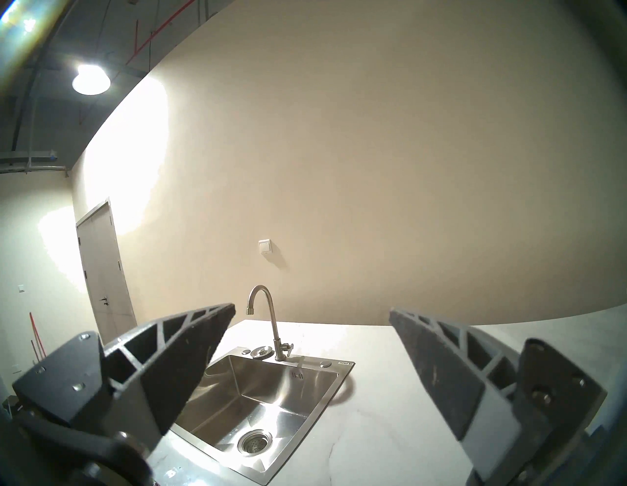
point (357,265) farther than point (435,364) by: 110.2 centimeters
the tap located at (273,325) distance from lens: 81.9 centimeters
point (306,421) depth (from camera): 50.9 centimeters
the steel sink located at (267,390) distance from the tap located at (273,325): 25.6 centimeters
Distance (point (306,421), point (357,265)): 76.9 centimeters
